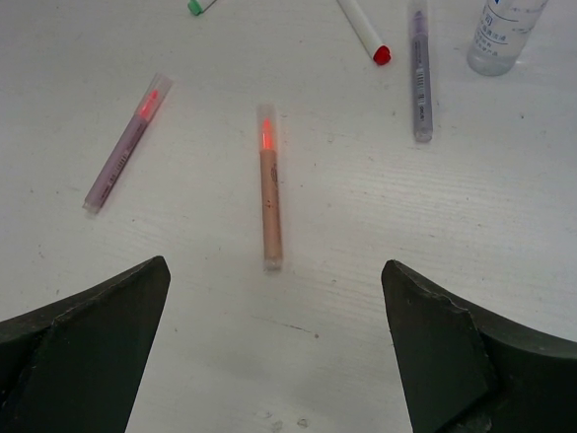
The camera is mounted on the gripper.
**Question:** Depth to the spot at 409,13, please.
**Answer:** 11.6 in.

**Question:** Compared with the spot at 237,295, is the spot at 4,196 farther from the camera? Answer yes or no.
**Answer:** Yes.

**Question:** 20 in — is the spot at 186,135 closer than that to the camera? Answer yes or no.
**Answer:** Yes.

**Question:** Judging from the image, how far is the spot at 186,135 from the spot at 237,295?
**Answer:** 5.1 in.

